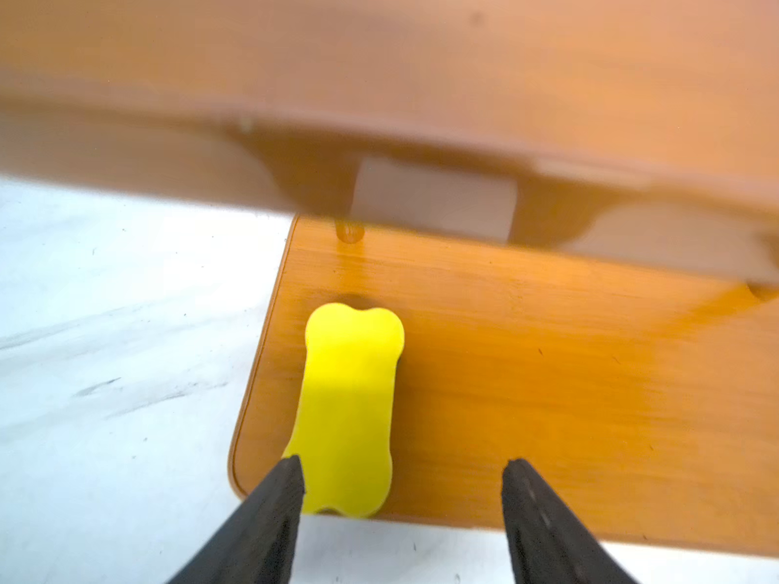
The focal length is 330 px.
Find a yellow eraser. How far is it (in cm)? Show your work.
Position in the image: (354, 340)
Endpoints: (298, 405), (391, 414)
Span in the image = sqrt((391 - 298)^2 + (414 - 405)^2) = 93 px
Physical span: about 3.5 cm
Depth = focal length * physical span / span in the image = 330 * 3.5 / 93 = 12.4 cm
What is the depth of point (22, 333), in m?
0.151
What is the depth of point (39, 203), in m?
0.178
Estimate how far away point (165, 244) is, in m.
0.175
